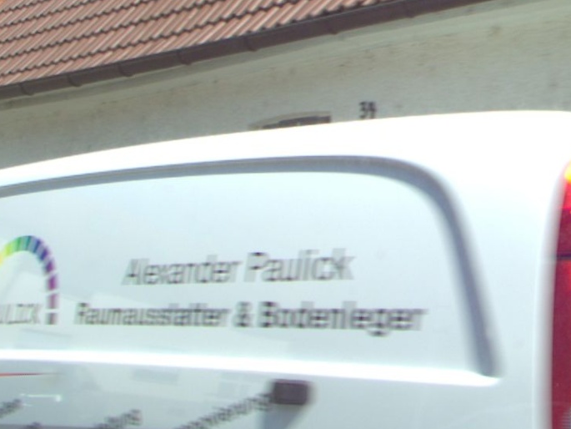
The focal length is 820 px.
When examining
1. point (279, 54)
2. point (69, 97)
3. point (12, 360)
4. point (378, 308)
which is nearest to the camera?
point (378, 308)

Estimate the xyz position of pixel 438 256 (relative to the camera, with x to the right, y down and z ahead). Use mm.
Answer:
(308, 82, 1643)

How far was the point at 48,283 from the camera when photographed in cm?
281

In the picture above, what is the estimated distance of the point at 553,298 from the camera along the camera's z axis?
69.3 inches

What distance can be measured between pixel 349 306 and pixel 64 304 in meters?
1.16

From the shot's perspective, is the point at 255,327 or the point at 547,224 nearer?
the point at 547,224

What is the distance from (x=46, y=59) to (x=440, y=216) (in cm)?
758

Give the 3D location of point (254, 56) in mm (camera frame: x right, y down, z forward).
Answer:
(-198, -1114, 6299)

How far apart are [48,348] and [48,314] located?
4.0 inches

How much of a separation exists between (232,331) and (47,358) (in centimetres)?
79

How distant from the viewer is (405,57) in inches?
217

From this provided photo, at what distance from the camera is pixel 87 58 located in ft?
26.2

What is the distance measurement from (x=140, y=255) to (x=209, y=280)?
314mm

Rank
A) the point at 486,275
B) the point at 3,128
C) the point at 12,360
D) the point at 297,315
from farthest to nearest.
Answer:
the point at 3,128 > the point at 12,360 > the point at 297,315 > the point at 486,275

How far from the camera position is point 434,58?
5294 millimetres

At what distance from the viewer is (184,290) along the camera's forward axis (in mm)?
2355

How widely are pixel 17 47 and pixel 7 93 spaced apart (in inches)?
52.6

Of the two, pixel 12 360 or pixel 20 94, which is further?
pixel 20 94

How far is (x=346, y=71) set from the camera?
586 cm

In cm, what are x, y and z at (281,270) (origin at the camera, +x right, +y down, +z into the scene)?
(-1, 14, 209)

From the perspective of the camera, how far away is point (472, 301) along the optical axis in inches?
66.5

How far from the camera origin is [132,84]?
7402mm

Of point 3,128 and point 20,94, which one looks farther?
point 3,128
